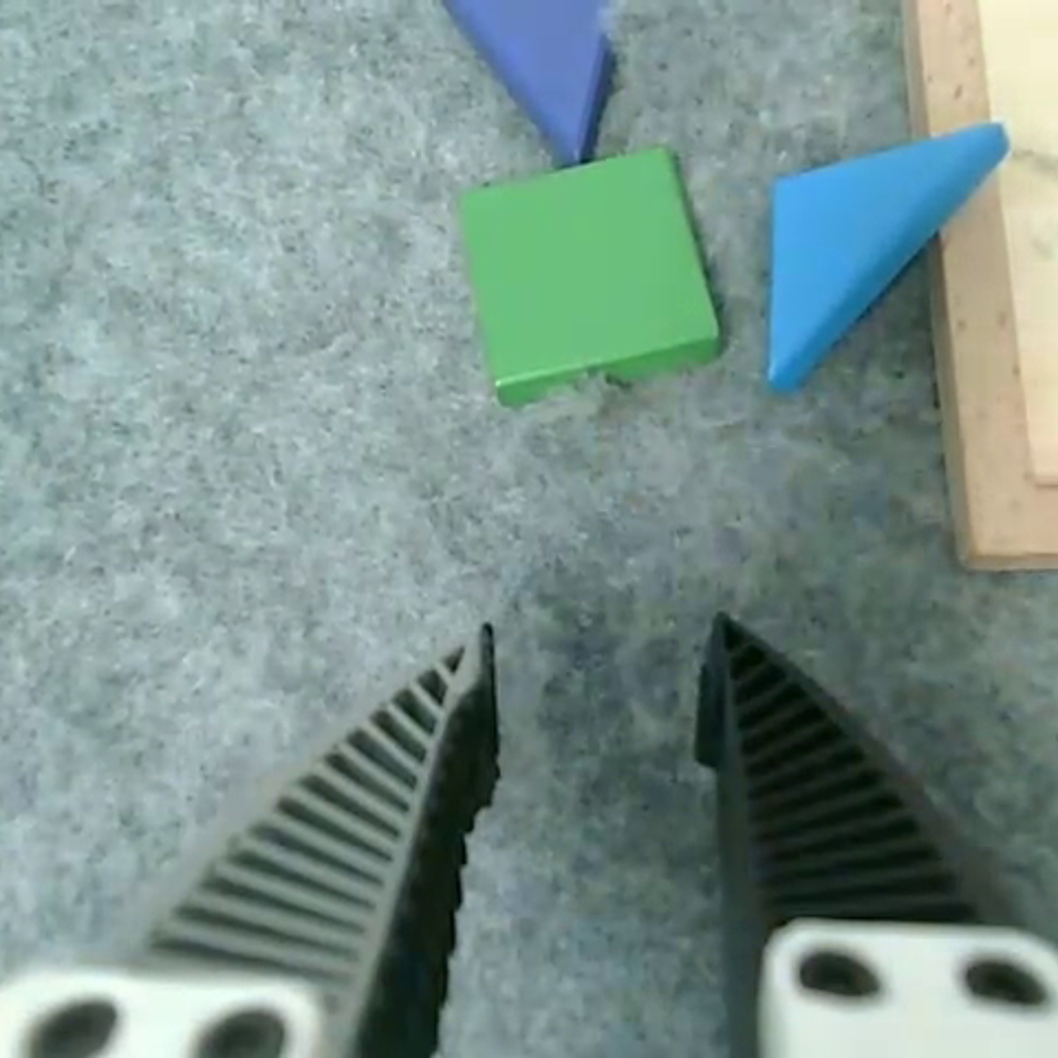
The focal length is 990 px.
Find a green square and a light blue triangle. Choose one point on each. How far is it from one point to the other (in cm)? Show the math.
Green square: at (583, 270), depth ≈ 15.5 cm
Light blue triangle: at (854, 219), depth ≈ 14.7 cm
Offset across the image ≈ 4.0 cm
Depth offset = 15.5 - 14.7 = 0.8 cm
Distance = √(offset across the image² + depth offset²) = √(4.0² + 0.8²) = 4.1 cm
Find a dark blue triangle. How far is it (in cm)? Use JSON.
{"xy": [541, 58], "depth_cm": 16.5}
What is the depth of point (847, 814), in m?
0.095
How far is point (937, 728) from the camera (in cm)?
14.5
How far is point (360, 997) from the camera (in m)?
0.076
